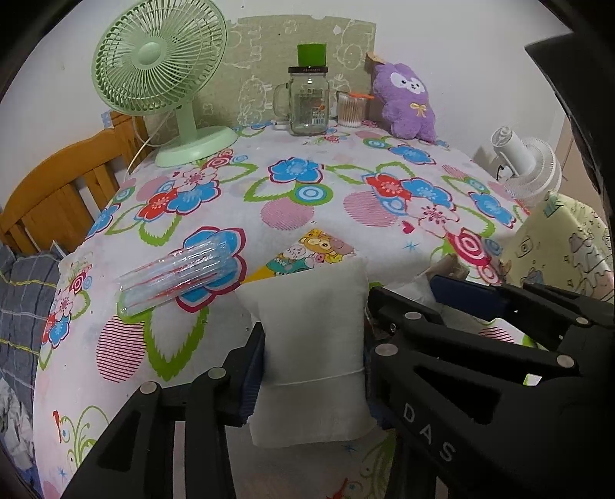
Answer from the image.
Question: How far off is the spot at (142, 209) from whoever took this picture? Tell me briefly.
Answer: The distance from the camera to the spot at (142, 209) is 25 cm.

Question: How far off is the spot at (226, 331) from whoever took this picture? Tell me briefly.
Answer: The distance from the camera to the spot at (226, 331) is 15 cm.

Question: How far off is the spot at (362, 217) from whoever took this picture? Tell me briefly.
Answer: The distance from the camera to the spot at (362, 217) is 23 cm.

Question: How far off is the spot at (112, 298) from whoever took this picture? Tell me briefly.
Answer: The distance from the camera to the spot at (112, 298) is 16 cm.

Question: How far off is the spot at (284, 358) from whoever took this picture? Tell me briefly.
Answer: The distance from the camera to the spot at (284, 358) is 10 cm.

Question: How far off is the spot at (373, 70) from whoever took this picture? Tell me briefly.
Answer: The distance from the camera to the spot at (373, 70) is 40 cm.

